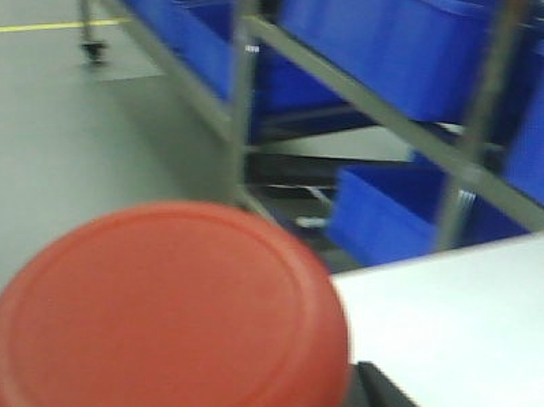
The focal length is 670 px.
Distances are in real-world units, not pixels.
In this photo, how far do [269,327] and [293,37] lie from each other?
1304mm

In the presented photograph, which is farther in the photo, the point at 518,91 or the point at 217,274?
the point at 518,91

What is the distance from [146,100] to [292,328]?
265.2 centimetres

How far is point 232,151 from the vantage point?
5.288 ft

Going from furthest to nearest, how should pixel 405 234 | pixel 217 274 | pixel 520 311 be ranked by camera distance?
1. pixel 405 234
2. pixel 520 311
3. pixel 217 274

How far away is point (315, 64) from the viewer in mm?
1236

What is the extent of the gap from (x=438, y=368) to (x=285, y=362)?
0.48 meters

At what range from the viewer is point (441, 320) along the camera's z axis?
1.868ft

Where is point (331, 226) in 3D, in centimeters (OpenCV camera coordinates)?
(12.9, 5.2, 149.6)

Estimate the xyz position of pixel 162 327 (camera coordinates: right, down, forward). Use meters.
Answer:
(-0.012, 0.014, 0.074)

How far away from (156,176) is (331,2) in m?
1.12

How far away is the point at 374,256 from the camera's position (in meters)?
1.39

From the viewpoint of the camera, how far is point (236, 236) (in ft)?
0.28

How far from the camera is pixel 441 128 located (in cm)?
102.3

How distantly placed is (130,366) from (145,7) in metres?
2.25

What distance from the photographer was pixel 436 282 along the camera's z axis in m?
0.61

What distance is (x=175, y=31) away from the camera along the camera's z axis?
1.99 meters

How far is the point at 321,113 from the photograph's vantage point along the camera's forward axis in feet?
5.64

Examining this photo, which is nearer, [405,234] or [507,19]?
[507,19]

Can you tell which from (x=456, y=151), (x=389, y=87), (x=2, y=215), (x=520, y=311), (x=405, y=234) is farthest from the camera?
(x=2, y=215)

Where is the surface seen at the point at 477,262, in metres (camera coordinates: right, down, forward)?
(0.187, 0.054, 0.639)

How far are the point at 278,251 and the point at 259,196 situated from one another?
153.4 centimetres

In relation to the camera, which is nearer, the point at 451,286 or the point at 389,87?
the point at 451,286
